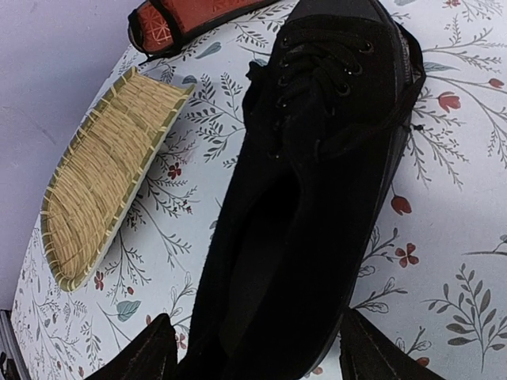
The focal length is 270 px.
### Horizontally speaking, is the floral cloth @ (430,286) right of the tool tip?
yes

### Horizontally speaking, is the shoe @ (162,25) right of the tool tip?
no

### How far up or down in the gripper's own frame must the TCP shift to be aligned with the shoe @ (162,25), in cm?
14.1 cm up

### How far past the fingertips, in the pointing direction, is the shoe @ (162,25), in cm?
~22.7 cm

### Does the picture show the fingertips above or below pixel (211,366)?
above

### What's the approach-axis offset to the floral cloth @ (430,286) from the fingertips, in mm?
~13 mm

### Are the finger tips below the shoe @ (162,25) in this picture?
yes

